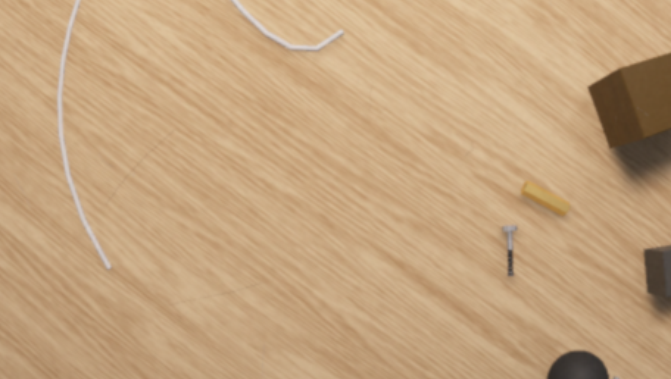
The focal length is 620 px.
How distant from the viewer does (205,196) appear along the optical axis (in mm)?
382

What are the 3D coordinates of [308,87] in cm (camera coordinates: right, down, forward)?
(-1.7, -6.4, 38.3)

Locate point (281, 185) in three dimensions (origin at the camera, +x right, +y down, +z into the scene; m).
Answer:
(-0.033, -0.002, 0.381)

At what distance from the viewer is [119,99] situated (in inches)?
15.27

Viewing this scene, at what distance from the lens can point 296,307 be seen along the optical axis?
377 mm

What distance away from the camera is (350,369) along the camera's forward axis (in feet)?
1.225

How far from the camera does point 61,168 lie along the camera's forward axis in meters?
0.387

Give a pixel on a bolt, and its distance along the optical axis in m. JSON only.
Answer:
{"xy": [509, 247], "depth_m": 0.367}

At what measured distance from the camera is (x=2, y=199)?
1.274 feet

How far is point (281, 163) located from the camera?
381 millimetres

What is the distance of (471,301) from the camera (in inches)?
14.67

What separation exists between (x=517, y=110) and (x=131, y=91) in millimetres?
249

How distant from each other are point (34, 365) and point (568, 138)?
1.277 feet
